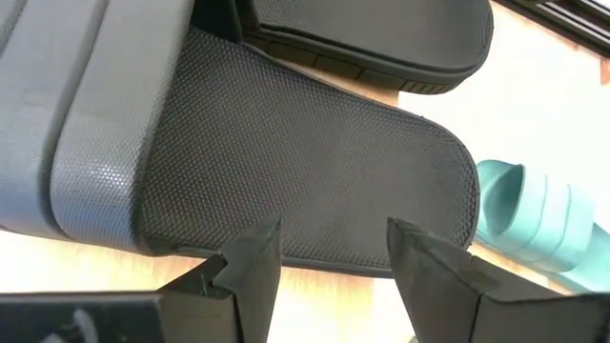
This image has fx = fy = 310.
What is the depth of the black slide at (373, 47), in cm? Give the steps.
Physical span ≈ 11.5 cm
Opposite edges: (258, 47), (489, 47)
Span in pixels = 489 − 258 = 231 px
Depth = focal length × physical span ÷ span in pixels = 310 × 11.5 ÷ 231 = 15.4 cm
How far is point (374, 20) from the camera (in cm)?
14.4
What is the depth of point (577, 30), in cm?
46.0
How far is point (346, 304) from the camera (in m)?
0.290
